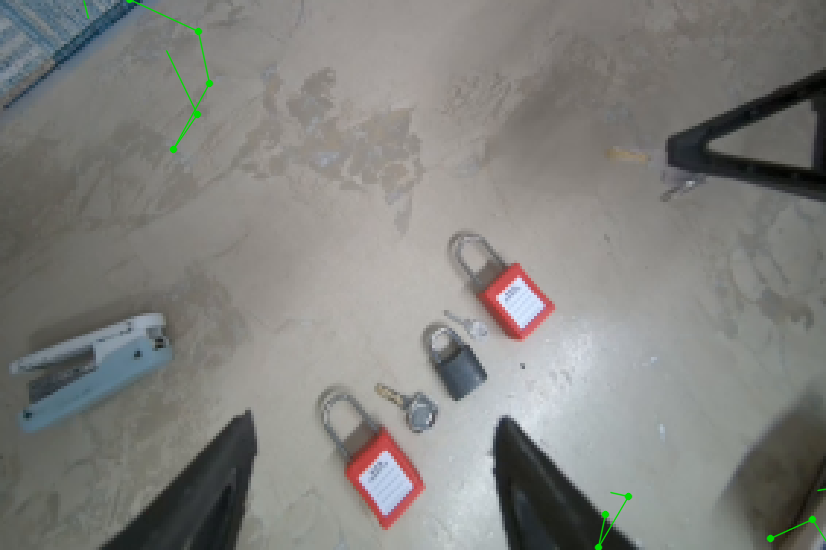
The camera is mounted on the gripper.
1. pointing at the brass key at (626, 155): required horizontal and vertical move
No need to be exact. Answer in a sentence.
To line the gripper up with the brass key at (626, 155), it should move 237 millimeters to the right and 29 millimeters up.
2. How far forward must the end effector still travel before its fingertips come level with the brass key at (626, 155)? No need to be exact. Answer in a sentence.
For the fingertips to be even with the brass key at (626, 155), the arm must advance 239 millimeters.
